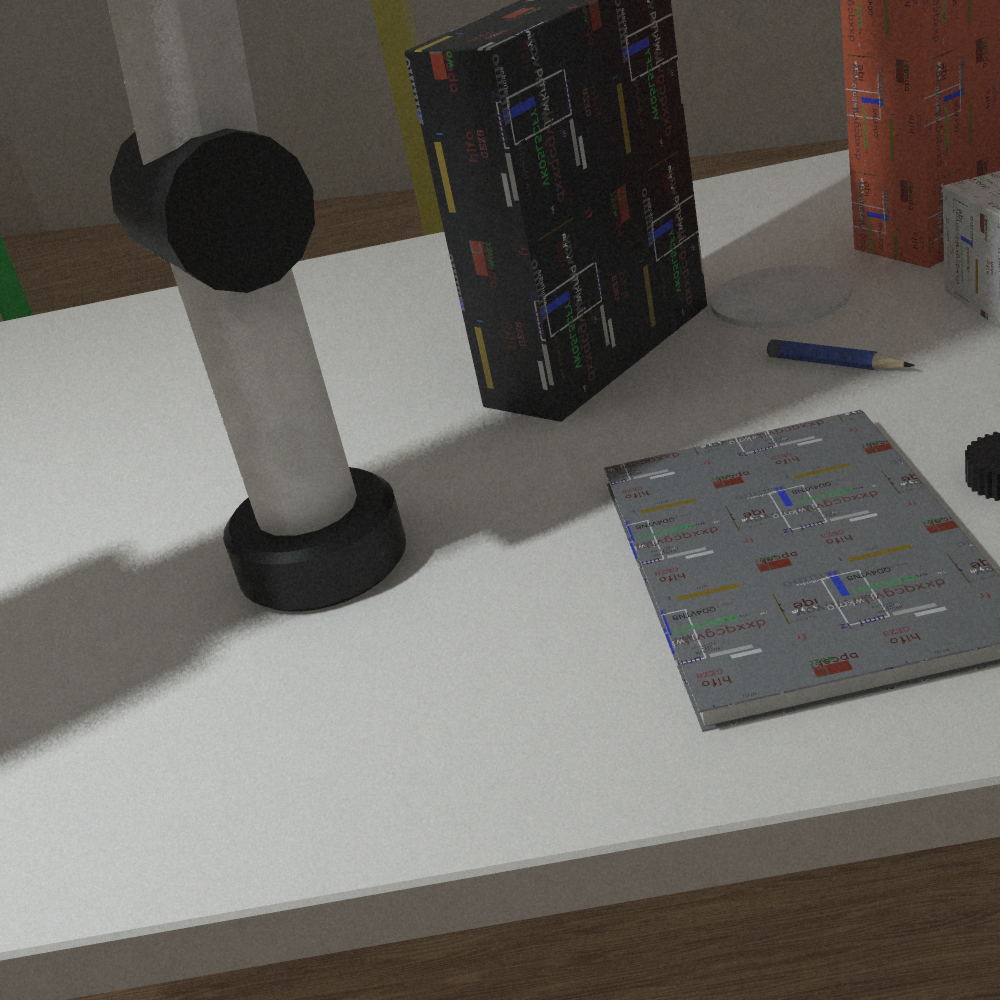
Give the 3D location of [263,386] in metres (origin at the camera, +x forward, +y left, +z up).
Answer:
(0.596, 0.108, 0.052)

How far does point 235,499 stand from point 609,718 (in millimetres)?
312

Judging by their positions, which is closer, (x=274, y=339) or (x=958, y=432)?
(x=274, y=339)

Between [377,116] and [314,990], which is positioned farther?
[377,116]

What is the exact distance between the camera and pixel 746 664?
52.6cm

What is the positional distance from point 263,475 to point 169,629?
0.317 ft

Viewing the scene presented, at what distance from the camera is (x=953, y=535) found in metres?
0.574

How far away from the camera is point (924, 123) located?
79.8 centimetres

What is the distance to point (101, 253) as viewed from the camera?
12.212 feet

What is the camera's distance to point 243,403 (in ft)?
1.971

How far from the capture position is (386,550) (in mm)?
645

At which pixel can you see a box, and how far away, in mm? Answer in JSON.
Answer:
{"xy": [562, 192], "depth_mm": 719}

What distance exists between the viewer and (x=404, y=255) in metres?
1.062

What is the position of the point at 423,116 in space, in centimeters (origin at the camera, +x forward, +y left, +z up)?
(70.4, 4.1, 20.6)

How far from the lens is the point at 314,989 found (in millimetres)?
1336

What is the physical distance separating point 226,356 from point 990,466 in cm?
35.5

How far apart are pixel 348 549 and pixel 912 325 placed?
376mm

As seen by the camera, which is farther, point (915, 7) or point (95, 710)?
point (915, 7)
